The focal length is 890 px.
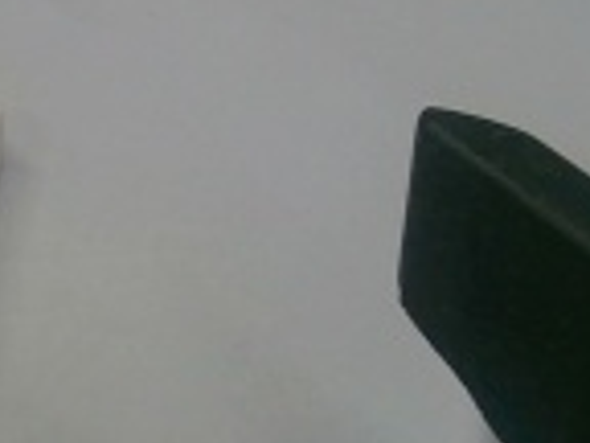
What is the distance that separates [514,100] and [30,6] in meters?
0.166

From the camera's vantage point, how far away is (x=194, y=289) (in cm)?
22.5

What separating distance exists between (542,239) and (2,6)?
0.867 ft

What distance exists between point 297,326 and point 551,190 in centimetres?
14.1

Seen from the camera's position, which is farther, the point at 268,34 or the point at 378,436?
the point at 268,34

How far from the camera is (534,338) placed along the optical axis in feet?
0.284

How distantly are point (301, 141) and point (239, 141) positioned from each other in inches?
0.73

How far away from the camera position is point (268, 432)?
0.200 meters

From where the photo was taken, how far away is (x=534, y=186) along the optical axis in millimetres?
88

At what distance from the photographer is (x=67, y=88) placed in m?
0.275

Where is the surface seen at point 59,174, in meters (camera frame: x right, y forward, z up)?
(-0.066, 0.246, 0.013)

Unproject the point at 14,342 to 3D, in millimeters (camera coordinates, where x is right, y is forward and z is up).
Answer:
(-65, 202, -29)

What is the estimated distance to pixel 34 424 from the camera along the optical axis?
7.45 inches

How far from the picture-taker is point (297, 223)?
249 millimetres

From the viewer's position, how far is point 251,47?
0.309 m

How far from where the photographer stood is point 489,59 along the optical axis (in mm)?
327

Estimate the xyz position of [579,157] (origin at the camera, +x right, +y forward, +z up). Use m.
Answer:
(0.081, 0.292, 0.020)

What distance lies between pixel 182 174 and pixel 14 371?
3.19 inches

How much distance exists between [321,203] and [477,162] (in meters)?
0.165
